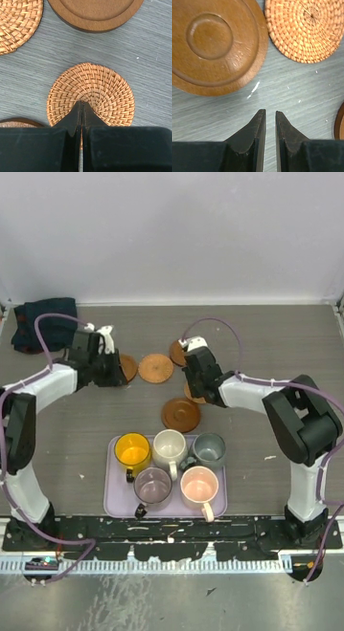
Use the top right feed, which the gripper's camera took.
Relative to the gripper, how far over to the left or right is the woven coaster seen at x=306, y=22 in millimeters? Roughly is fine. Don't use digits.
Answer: Right: forty millimetres.
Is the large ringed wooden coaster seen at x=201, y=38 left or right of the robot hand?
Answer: Left.
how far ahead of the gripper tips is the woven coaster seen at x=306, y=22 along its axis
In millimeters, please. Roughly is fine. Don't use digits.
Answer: One hundred millimetres.
